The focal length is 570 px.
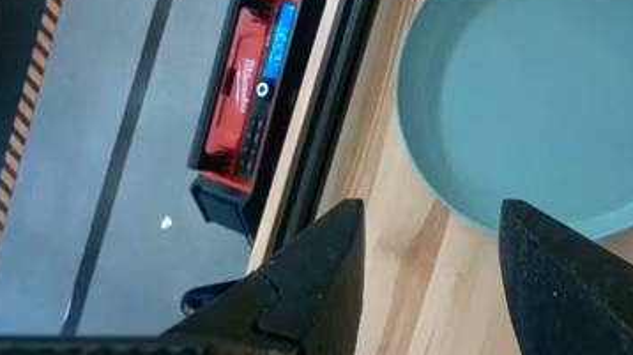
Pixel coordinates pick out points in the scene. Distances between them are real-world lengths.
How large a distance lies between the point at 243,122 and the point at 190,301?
664 mm

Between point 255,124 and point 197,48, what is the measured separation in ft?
2.641

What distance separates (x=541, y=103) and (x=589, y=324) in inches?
11.03

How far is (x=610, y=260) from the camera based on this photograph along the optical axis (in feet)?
0.247

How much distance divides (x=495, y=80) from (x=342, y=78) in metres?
0.108

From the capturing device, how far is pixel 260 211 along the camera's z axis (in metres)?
1.065

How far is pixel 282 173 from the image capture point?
422mm

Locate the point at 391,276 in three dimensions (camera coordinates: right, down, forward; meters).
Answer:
(0.050, 0.064, 0.377)

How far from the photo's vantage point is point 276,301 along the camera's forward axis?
0.069 metres

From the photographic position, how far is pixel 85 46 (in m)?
2.084

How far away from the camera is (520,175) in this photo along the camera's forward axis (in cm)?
32.9

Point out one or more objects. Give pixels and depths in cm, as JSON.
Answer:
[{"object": "pale teal plate", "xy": [561, 67], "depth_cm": 31.7}]

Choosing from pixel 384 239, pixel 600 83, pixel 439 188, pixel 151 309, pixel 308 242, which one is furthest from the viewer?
pixel 151 309

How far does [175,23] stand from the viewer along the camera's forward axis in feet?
5.992

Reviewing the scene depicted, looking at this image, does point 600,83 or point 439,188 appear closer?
point 600,83

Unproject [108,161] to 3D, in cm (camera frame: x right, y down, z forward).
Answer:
(-66.7, -5.6, 195.9)

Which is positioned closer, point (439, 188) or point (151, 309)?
point (439, 188)

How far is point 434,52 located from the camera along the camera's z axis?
14.11 inches
